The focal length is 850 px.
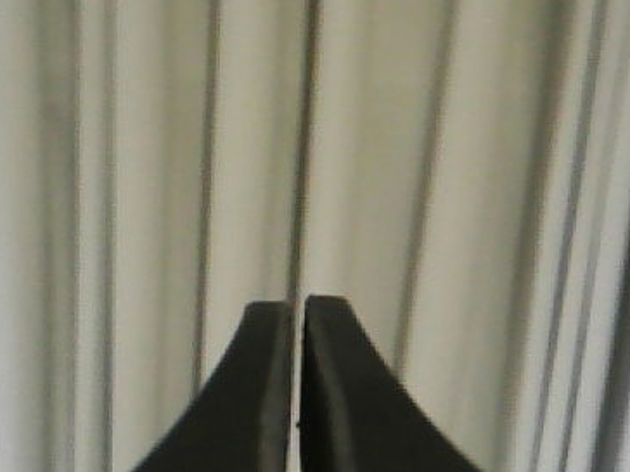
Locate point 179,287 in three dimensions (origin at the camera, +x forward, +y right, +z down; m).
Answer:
(1.061, -0.166, 0.064)

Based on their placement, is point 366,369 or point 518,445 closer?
point 366,369

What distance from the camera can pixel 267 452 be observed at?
0.261 ft

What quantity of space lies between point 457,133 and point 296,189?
0.654 ft

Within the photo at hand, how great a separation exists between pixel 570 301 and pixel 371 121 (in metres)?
0.31

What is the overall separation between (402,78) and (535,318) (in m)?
0.32

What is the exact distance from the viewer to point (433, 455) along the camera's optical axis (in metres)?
0.08

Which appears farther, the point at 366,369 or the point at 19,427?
the point at 19,427

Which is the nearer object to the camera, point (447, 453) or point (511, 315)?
point (447, 453)

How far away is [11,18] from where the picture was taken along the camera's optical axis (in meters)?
0.91

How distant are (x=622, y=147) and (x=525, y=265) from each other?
0.17m

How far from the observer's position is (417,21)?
0.97 metres

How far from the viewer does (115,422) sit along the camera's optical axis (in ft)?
3.60

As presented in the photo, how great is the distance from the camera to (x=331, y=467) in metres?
0.08

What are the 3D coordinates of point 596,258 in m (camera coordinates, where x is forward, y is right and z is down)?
(1.003, 0.323, 0.025)

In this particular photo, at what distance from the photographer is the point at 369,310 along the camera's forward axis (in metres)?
1.09

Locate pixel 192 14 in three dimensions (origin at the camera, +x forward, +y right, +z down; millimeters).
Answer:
(945, -137, -249)

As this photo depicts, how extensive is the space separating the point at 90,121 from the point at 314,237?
0.29 m

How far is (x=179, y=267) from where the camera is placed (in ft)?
3.45

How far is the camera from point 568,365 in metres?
1.05

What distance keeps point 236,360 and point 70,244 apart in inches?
38.67
